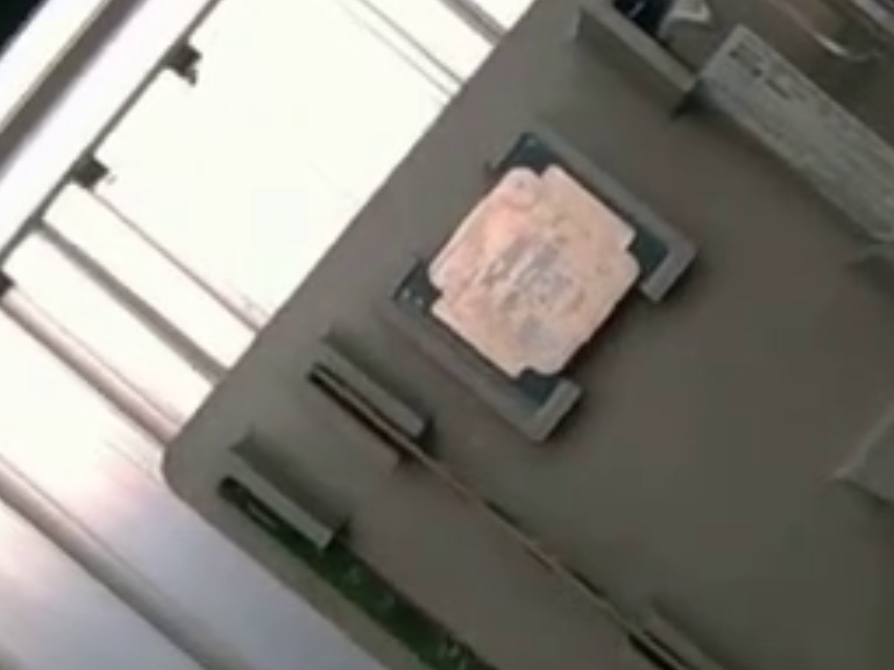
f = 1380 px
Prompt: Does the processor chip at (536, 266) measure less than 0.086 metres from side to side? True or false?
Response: True.

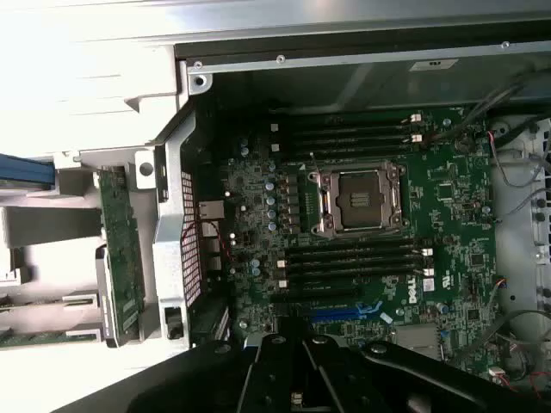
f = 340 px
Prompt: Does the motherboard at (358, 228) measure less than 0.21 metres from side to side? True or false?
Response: False.

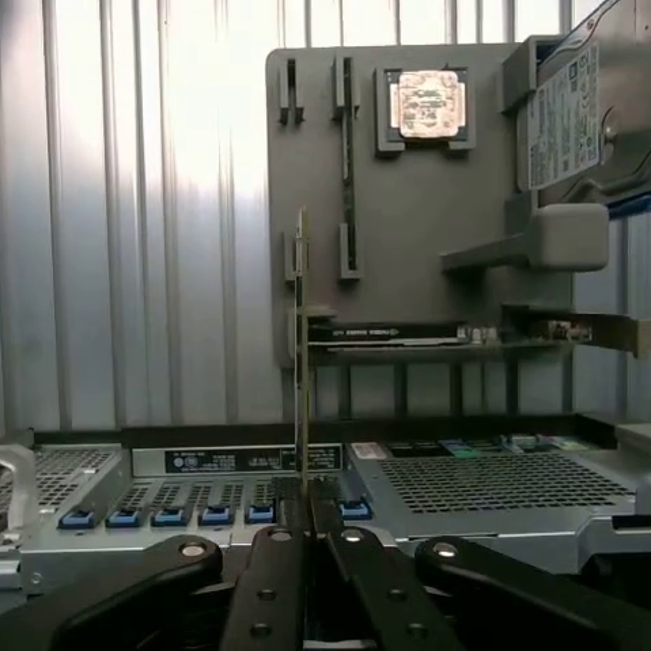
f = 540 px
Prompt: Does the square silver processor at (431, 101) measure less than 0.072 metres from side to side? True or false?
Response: True.

